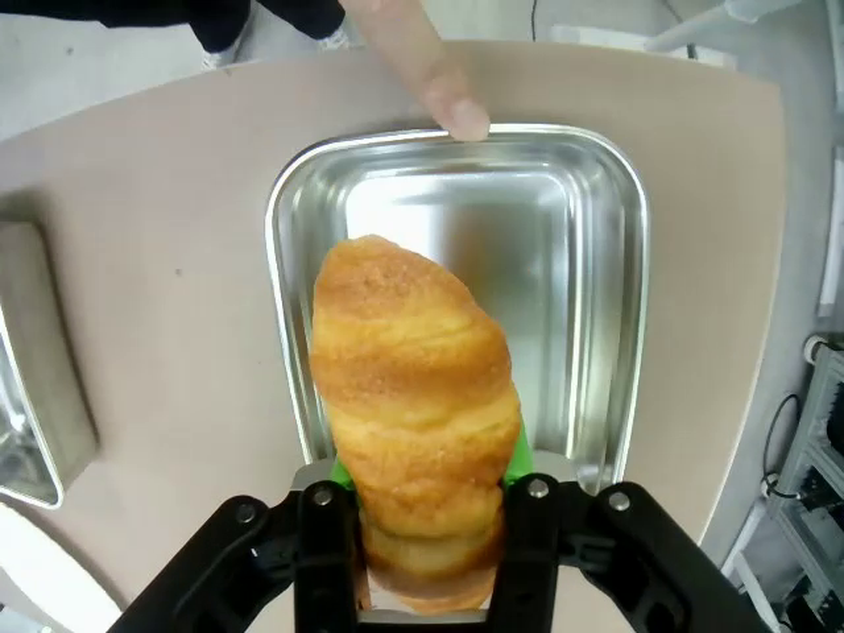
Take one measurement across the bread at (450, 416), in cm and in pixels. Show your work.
Real size ≈ 4.4 cm
Opposite edges: (334, 442), (519, 402)
Size in the image = √((519 − 334)² + (442 − 402)²) = 189 px
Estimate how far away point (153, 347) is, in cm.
23.4
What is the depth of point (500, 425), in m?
0.10
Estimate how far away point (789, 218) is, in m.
0.95
